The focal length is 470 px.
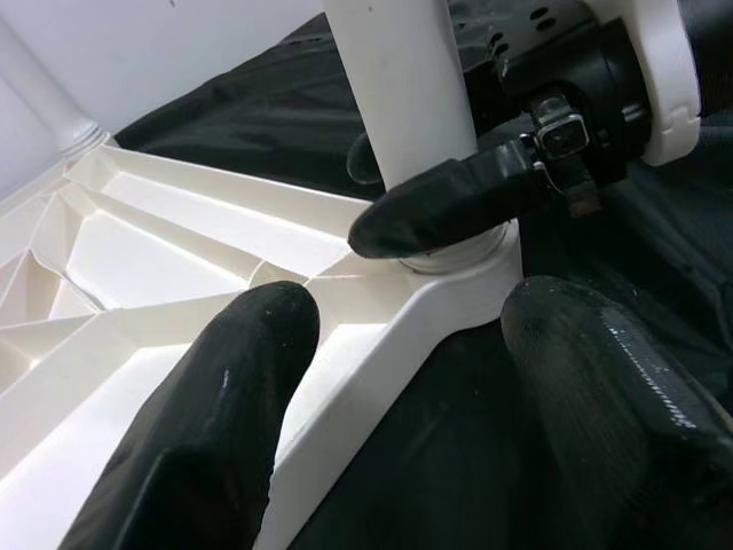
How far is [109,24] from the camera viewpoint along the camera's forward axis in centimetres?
47.5

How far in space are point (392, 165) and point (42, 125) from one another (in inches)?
17.14

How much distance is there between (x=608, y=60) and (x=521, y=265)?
0.287 ft

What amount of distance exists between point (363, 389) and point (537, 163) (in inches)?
3.66

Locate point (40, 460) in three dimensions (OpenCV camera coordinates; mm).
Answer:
(-157, 87, 221)

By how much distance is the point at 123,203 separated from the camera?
1.204ft

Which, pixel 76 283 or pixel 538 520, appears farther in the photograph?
pixel 76 283

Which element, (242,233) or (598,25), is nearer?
(598,25)

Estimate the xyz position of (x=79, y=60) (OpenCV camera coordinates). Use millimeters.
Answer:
(-289, -214, 461)

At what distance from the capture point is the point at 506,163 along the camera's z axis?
0.141 metres

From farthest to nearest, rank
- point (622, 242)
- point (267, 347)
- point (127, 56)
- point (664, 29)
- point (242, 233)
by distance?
point (127, 56) > point (242, 233) > point (622, 242) > point (664, 29) > point (267, 347)

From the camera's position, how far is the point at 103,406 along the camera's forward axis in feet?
0.764

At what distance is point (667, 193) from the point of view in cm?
20.6

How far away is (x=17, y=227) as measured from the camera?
1.325 feet

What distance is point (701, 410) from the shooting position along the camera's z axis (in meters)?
0.056

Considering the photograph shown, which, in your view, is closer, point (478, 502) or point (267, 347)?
point (267, 347)

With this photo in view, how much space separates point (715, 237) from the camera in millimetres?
184

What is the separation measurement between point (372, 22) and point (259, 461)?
0.120 m

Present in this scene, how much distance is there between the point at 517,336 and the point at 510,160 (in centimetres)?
6.7

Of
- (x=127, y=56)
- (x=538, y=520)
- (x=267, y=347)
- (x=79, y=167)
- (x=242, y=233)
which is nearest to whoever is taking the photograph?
(x=267, y=347)

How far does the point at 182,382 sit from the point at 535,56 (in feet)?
0.426

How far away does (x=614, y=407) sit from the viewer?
0.062 m

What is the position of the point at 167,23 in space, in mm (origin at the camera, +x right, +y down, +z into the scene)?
(-225, -280, 515)
